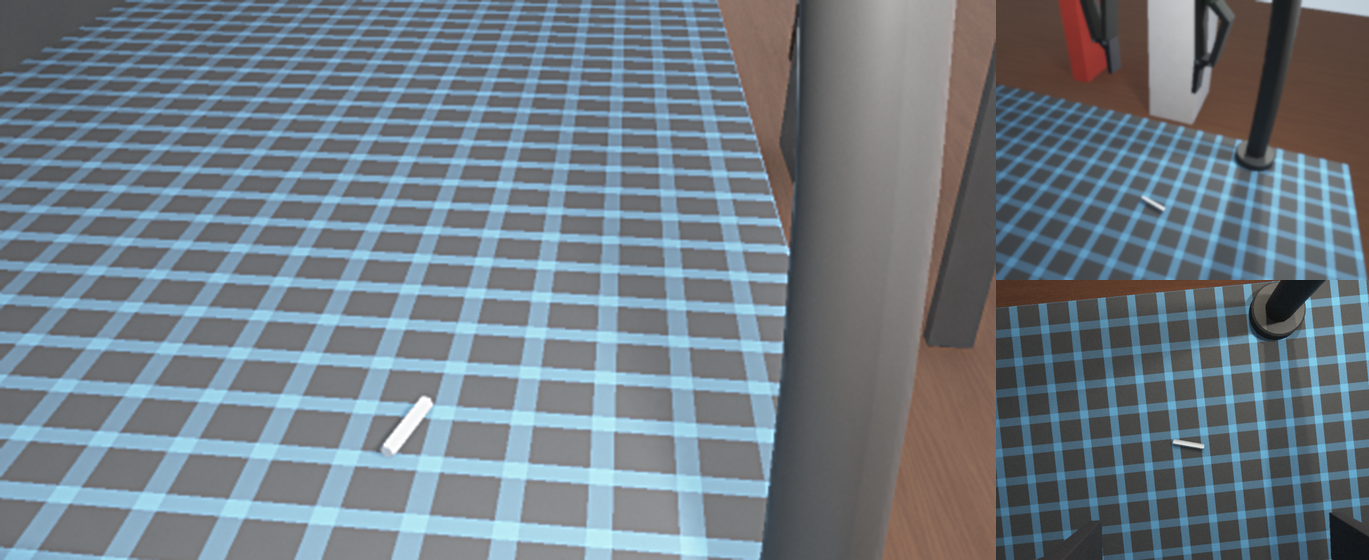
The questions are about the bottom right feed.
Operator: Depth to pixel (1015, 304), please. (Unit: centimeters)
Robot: 116.2 cm
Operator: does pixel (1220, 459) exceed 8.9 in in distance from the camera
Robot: yes
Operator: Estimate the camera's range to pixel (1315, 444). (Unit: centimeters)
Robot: 39.0 cm
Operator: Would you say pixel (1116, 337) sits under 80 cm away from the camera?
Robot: yes
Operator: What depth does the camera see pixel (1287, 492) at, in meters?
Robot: 0.390 m
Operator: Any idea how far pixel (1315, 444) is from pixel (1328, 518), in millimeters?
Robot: 129 mm
